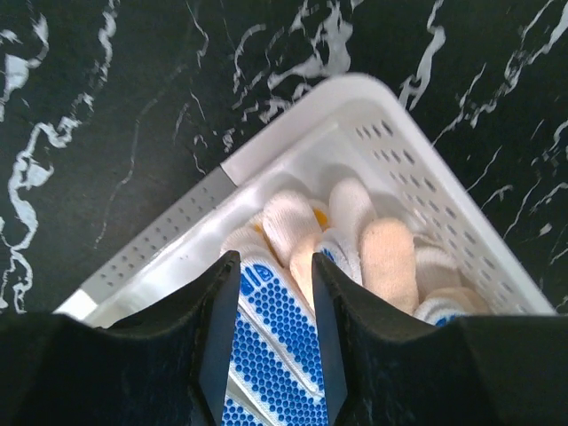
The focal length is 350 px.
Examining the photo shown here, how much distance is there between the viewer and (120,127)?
0.213 m

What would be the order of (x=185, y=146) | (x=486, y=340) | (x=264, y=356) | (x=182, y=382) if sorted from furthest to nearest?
1. (x=185, y=146)
2. (x=264, y=356)
3. (x=182, y=382)
4. (x=486, y=340)

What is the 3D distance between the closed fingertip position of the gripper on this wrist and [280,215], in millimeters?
55

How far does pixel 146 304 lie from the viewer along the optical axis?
0.237 metres

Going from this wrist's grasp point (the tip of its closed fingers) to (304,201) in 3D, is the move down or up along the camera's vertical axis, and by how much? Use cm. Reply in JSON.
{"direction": "up", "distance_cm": 2.7}

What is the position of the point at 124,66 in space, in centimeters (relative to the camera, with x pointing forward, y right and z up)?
(20.6, -9.1, 8.9)

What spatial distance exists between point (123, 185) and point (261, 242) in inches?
3.82

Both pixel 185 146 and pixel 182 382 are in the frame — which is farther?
pixel 185 146

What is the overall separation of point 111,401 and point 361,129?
16.3 cm

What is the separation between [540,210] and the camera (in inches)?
8.45

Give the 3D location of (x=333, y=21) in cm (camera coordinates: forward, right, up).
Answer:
(19.6, 3.2, 11.1)

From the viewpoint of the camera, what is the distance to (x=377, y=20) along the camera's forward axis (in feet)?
0.642

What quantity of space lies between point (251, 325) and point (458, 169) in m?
0.154

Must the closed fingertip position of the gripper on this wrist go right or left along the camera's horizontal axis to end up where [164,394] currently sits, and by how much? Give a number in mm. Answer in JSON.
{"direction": "left", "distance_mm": 19}

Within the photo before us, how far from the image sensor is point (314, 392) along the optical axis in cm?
19.3

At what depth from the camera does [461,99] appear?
7.98 inches

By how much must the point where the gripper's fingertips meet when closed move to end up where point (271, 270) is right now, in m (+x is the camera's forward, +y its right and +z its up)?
(0.039, -0.003, -0.011)

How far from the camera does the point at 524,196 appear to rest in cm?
21.3

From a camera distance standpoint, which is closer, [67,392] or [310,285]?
[67,392]

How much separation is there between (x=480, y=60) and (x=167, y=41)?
0.182 metres

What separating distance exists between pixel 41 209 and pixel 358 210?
204mm

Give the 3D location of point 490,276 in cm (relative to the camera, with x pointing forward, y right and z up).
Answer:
(16.4, 10.1, -2.9)

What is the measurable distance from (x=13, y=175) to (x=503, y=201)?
31.1 cm

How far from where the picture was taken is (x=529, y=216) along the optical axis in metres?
0.215

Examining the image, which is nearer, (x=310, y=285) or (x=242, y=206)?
(x=310, y=285)

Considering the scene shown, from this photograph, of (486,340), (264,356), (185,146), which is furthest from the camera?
(185,146)

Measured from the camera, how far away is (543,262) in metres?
0.221
